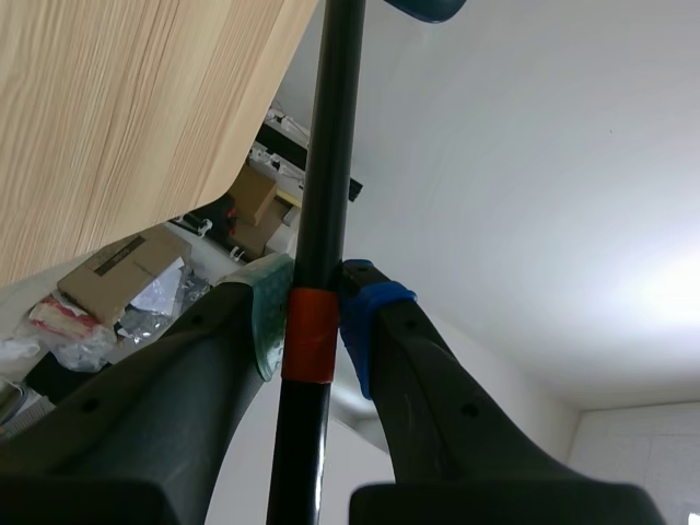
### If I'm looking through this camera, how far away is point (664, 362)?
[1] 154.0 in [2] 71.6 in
2

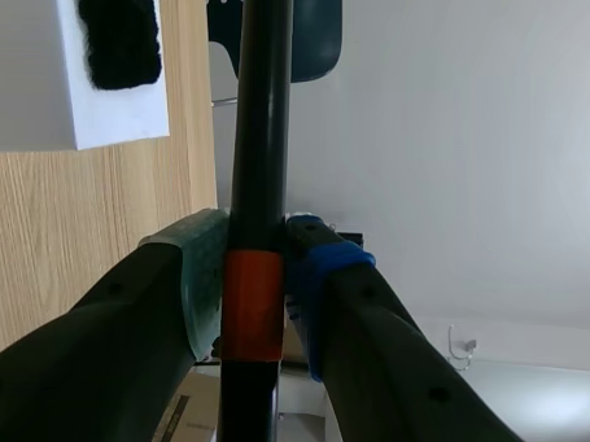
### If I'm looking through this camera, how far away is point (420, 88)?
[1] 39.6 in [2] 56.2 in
2

